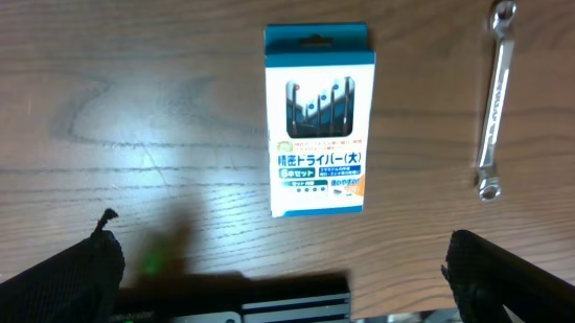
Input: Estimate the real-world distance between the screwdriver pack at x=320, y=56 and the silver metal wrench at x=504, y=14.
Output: About 5.6 in
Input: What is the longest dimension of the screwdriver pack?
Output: About 5.8 in
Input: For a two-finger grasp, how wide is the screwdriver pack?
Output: About 2.9 in
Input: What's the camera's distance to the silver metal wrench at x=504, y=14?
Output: About 9.7 in
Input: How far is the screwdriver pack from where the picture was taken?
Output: About 9.1 in
